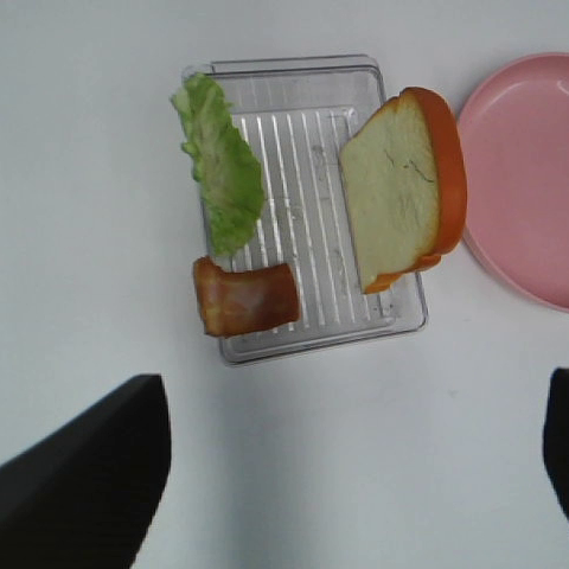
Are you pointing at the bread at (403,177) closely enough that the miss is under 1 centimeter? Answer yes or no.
no
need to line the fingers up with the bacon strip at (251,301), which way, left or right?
left
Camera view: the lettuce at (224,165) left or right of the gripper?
left
